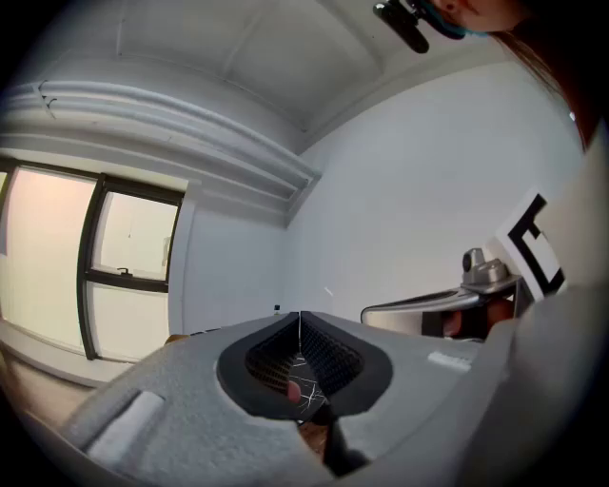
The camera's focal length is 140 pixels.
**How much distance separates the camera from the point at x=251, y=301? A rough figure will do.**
The camera is 1.2 metres from the point at x=251, y=301.

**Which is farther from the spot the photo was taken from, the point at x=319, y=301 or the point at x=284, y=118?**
Looks like the point at x=284, y=118.

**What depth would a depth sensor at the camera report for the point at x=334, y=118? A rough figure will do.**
It's 1.4 metres away.

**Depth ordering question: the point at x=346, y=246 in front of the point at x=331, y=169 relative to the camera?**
Yes.

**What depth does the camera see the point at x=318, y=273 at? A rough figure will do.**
Somewhere near 1.2 metres.

